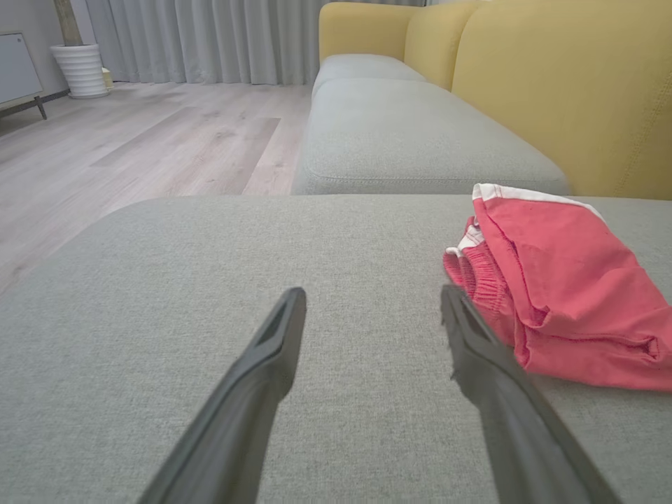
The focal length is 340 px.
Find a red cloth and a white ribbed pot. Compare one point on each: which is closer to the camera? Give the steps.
Red cloth: pixel (565, 296), depth ≈ 23.1 cm
White ribbed pot: pixel (78, 58), depth ≈ 250.4 cm
Comparison: 23.1 < 250.4
Closer: red cloth
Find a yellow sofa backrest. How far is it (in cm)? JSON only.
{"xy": [647, 88], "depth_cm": 56.1}
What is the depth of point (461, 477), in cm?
18.3
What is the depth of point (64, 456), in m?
0.18
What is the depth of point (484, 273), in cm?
24.3
